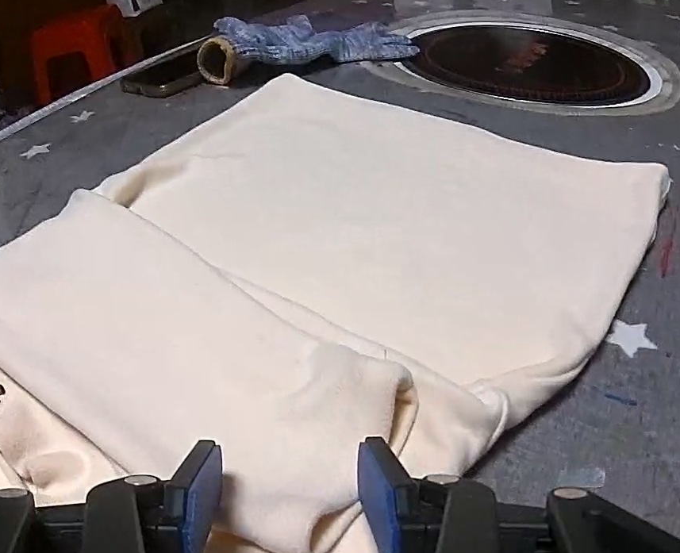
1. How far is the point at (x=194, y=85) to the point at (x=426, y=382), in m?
0.392 m.
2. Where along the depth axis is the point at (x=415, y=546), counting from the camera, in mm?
94 mm.
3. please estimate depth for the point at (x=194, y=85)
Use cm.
48.0 cm.
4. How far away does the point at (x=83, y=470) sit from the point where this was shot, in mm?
173 mm.
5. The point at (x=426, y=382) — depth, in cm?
17.7 cm.
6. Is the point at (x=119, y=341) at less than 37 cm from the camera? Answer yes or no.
Yes.
